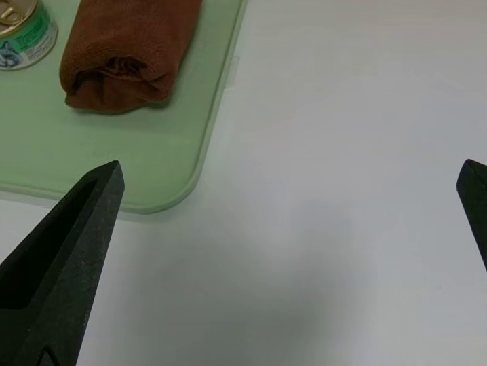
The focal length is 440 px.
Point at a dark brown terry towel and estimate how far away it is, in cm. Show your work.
Location: (137, 15)
Edges: (79, 8), (188, 44)
Size in pixels = √((188 - 79)² + (44 - 8)²) = 115 px
Real size ≈ 7.4 cm
Depth = focal length × real size / size in pixels = 440 × 7.4 / 115 = 28.3 cm
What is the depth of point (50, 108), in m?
0.313
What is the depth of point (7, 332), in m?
0.067
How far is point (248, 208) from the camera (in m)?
0.274
